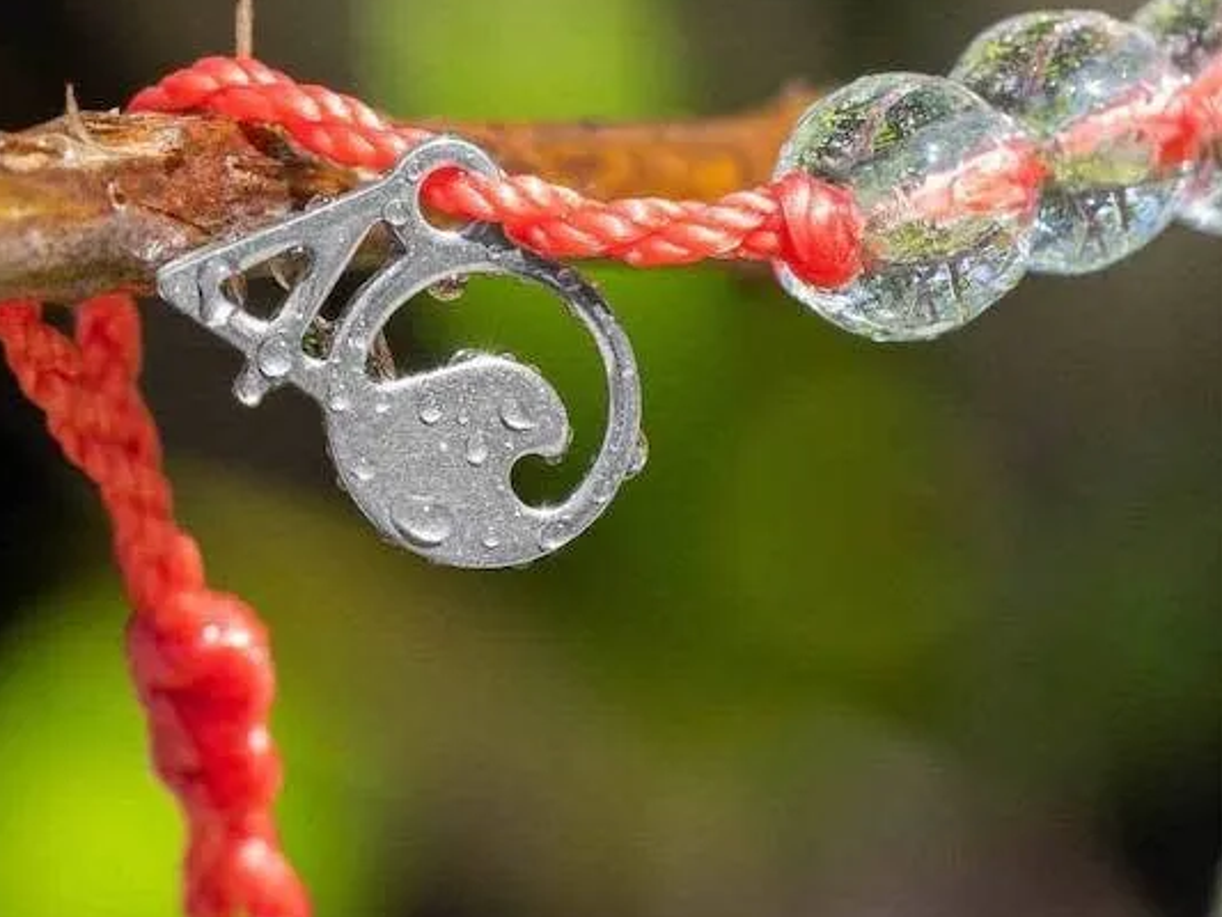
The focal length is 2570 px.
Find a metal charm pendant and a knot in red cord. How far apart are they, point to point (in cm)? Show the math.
Metal charm pendant: pixel (429, 413), depth ≈ 7.8 cm
Knot in red cord: pixel (207, 700), depth ≈ 8.7 cm
Difference across the image ≈ 1.3 cm
Depth difference = 8.7 − 7.8 = 0.9 cm
Straight-line distance = √(difference across the image² + depth difference²) = √(1.3² + 0.9²) = 1.6 cm
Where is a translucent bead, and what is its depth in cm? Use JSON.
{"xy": [918, 202], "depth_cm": 8.4}
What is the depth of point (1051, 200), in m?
0.090
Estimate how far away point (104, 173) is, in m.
0.077
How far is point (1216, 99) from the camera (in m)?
0.092
